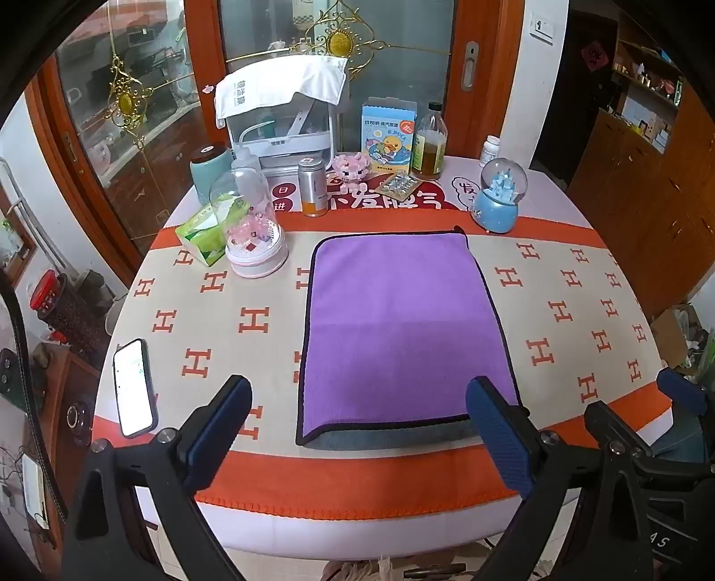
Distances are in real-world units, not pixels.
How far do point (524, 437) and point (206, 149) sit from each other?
0.69m

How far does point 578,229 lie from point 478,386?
0.75 m

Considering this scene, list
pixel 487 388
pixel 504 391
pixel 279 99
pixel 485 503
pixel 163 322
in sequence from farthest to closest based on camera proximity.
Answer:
pixel 279 99
pixel 163 322
pixel 504 391
pixel 485 503
pixel 487 388

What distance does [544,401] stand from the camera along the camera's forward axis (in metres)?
0.32

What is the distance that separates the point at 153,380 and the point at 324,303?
301 millimetres

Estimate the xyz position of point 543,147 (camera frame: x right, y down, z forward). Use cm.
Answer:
(220.7, -183.0, 229.0)

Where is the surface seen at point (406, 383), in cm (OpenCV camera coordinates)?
(6.5, 10.3, 33.8)

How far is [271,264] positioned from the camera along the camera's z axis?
1.421 ft

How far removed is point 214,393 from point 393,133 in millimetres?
625

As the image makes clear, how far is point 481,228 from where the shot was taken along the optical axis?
1.707 ft

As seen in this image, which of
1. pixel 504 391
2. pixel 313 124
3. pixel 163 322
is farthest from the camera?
pixel 313 124

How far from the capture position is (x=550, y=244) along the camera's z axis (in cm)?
50.4

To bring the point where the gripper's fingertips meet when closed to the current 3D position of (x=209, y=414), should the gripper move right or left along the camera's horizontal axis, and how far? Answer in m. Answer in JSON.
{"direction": "left", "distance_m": 0.051}

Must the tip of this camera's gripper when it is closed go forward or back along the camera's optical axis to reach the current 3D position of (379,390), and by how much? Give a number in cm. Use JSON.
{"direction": "forward", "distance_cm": 20.2}

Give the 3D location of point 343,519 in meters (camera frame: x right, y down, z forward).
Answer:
(-0.014, 0.246, 0.243)

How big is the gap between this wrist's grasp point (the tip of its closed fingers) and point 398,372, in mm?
230

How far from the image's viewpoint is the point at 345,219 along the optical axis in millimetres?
525

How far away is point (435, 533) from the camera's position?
0.23 m

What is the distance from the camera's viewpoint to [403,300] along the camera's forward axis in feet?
1.34

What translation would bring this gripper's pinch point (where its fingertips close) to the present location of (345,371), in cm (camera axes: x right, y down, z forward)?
(-1.4, 5.3, 21.6)

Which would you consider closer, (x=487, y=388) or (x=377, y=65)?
(x=487, y=388)

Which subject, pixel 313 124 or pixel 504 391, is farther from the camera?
pixel 313 124

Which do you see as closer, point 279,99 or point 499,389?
point 499,389

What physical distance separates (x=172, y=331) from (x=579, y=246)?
34.99 inches

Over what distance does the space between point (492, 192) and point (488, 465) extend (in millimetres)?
476

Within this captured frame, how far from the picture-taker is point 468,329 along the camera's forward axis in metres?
0.38

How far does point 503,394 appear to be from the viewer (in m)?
0.32
